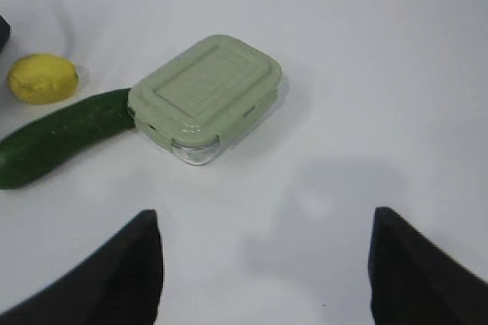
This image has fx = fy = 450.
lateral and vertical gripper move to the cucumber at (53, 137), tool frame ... Left by 18.4 cm, down by 8.7 cm
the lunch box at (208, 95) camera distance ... 41.2 cm
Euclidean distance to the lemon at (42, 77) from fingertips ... 41.0 cm
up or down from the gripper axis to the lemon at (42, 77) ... Down
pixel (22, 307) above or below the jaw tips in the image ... Below
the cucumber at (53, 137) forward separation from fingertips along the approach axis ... 27.6 cm
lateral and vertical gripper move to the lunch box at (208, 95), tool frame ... Left by 4.7 cm, down by 5.5 cm
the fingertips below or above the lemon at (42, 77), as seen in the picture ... Below
